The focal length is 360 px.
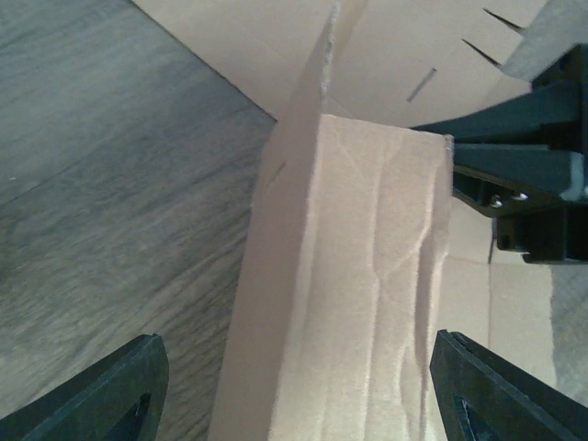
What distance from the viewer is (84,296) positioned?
0.293 m

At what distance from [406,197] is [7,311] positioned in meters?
0.313

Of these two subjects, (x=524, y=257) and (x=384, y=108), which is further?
(x=384, y=108)

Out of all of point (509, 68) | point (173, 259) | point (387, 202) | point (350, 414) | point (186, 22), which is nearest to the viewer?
point (350, 414)

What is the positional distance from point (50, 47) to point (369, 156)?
1.160 feet

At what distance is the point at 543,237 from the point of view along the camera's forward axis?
185 millimetres

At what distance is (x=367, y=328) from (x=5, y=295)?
29.7 centimetres

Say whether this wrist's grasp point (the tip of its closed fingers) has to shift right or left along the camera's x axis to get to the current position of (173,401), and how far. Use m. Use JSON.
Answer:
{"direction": "left", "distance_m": 0.100}

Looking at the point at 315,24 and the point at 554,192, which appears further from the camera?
the point at 315,24

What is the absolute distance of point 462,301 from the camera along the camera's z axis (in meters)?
0.348

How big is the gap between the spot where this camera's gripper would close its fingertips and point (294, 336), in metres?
0.045

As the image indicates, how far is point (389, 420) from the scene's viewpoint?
0.440 ft

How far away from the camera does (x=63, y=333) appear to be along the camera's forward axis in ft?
0.930

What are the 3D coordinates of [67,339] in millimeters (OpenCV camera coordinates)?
(-183, 92, 283)

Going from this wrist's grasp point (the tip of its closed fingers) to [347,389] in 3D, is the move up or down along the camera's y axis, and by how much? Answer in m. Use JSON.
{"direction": "down", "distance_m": 0.026}

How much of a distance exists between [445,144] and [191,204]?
0.234 m

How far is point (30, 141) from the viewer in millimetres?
316

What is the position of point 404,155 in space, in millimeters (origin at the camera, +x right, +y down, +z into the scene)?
(48, -30, 160)

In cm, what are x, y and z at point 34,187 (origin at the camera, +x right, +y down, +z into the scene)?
(-22.7, -3.1, 30.7)

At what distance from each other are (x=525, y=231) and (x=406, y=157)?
9.0 cm

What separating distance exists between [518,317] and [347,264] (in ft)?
0.976

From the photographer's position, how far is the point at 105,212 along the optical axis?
0.312m

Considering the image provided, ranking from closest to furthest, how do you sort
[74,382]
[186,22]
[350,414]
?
[74,382], [350,414], [186,22]

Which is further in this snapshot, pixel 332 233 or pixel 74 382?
pixel 332 233

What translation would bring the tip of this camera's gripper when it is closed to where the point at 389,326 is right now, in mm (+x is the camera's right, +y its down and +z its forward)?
(36, 6, 47)

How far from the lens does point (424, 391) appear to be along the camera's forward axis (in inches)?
5.44

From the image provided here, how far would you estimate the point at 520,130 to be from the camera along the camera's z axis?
0.161 meters
